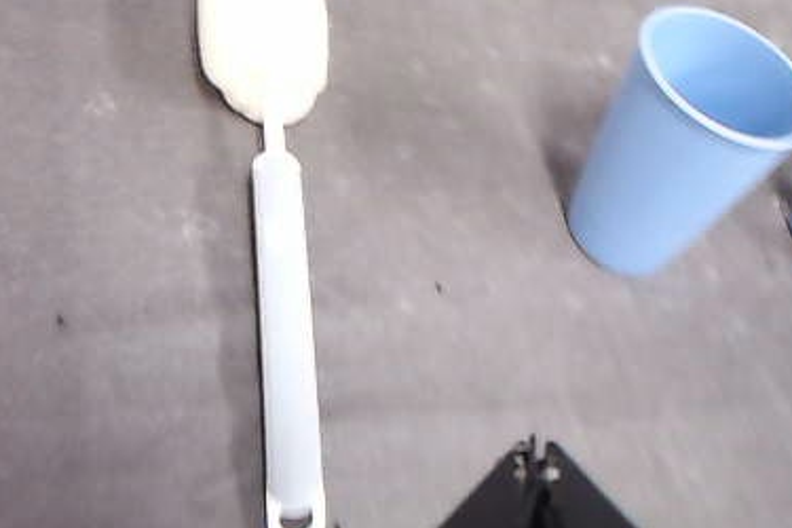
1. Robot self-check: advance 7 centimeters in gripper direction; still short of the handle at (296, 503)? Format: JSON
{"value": true}
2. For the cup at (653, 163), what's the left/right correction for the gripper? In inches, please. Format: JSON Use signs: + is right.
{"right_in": 1.9}
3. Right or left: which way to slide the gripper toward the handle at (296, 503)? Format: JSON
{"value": "left"}
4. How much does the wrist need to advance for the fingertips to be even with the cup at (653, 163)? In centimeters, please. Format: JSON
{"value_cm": 27.7}
